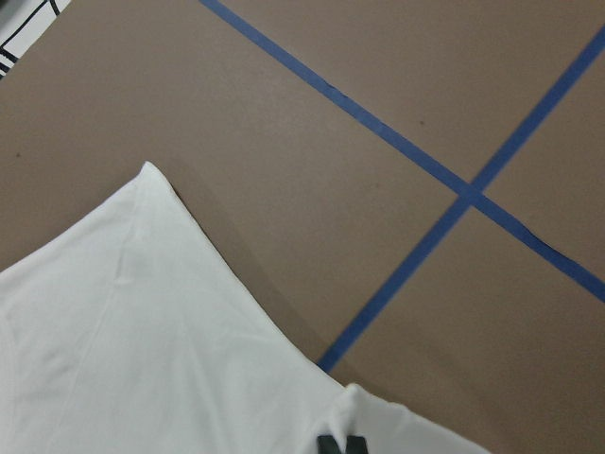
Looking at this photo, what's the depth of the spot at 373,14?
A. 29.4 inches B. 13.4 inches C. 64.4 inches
B
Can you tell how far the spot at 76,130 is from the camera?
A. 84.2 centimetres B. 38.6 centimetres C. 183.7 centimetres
B
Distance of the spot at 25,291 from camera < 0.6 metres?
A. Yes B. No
A
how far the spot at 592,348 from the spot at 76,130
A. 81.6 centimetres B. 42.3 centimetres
B
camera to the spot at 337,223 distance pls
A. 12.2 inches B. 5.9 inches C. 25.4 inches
A
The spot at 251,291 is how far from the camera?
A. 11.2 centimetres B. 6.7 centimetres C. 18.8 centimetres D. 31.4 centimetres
D
